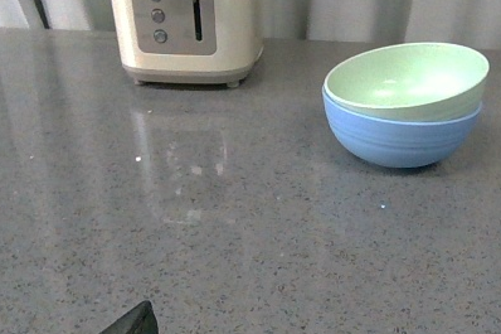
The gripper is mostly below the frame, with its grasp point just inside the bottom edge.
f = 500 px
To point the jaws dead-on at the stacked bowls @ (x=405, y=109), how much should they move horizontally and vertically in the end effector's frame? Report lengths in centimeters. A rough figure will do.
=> 6 centimeters right and 5 centimeters down
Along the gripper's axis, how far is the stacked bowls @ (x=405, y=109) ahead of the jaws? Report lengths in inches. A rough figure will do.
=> about 11 inches
